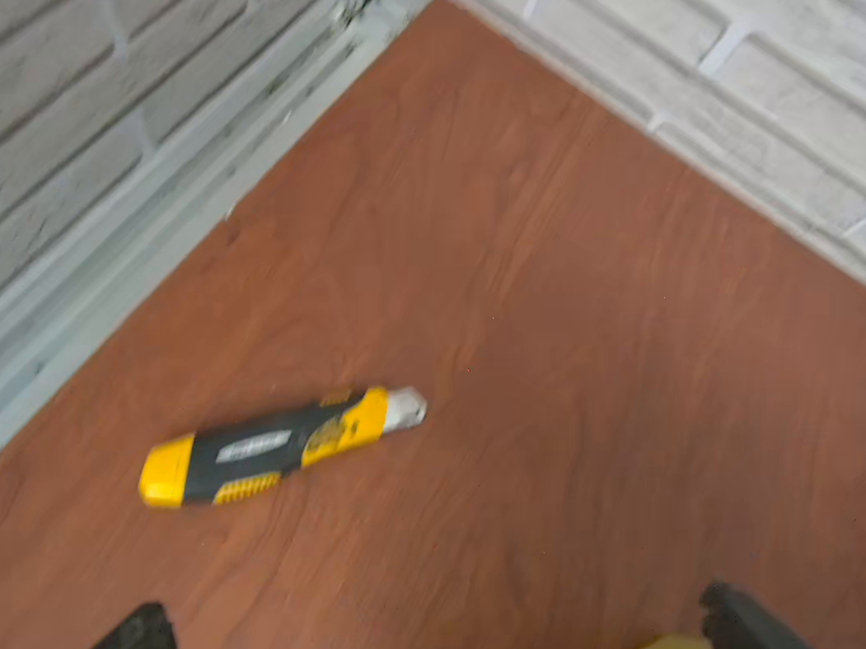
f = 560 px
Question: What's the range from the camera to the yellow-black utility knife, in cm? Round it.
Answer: 30

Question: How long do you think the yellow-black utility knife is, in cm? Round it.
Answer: 16

